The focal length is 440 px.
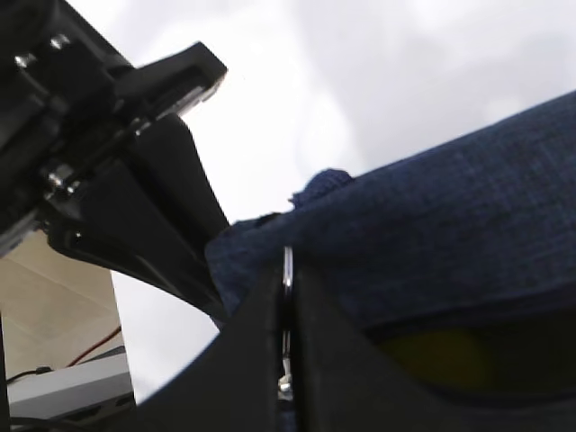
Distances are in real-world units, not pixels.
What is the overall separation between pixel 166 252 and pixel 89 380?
72.9 cm

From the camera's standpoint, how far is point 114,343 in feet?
3.956

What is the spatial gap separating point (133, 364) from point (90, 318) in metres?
1.025

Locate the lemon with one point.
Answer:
[441, 355]

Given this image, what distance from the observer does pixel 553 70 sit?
0.372 meters

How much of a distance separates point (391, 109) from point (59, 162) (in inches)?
11.90

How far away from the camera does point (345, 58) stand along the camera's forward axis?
425 mm

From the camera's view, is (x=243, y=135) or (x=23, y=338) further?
(x=23, y=338)

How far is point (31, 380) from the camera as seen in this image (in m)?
0.692

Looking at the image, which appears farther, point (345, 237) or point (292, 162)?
point (292, 162)

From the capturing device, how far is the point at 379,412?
0.058m

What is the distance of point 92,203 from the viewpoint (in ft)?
0.447

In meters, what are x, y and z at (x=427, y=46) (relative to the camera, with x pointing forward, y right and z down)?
(0.407, 0.126, -0.140)

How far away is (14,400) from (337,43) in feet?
2.106

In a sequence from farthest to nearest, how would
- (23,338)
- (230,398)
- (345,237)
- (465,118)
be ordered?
(23,338), (465,118), (345,237), (230,398)

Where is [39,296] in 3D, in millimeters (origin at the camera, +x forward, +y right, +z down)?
(1296, -730, 284)

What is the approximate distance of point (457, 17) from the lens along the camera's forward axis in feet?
1.367

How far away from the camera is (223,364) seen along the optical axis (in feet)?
0.236
